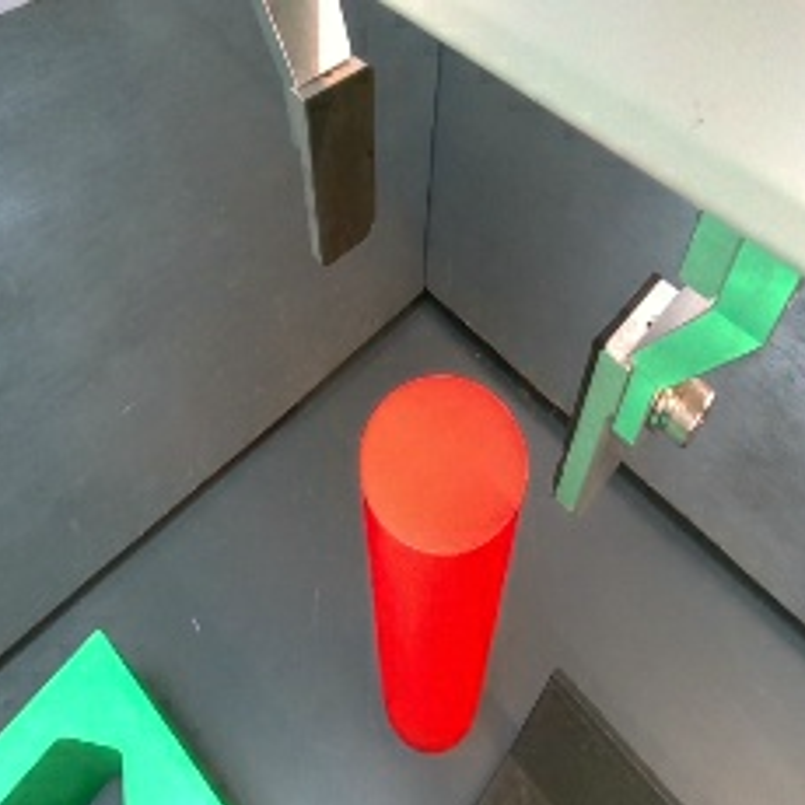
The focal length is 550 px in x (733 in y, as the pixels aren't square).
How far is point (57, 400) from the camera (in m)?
0.29
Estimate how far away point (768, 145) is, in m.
0.06
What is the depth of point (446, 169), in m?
0.39
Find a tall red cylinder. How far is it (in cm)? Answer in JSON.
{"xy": [442, 463], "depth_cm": 16.2}
